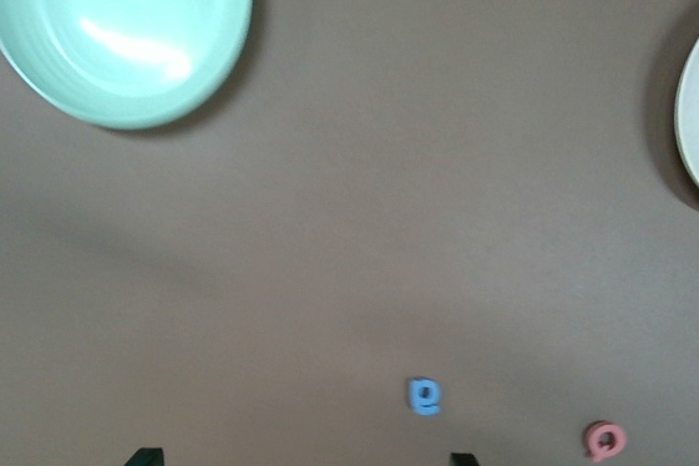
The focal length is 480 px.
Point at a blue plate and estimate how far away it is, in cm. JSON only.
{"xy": [125, 57], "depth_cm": 37.8}
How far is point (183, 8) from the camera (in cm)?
37.3
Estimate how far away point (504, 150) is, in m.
0.40
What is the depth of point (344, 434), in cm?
44.2
